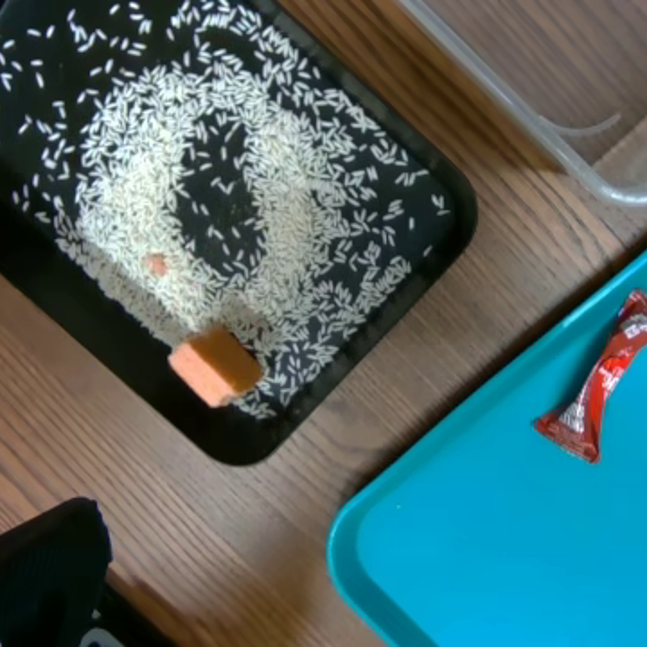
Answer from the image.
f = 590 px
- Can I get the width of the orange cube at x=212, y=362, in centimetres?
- About 3.7 cm.
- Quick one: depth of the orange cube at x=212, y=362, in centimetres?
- About 28.8 cm.
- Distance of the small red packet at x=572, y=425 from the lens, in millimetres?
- About 287 mm.
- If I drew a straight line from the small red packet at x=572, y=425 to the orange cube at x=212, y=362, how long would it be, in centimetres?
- About 18.0 cm.
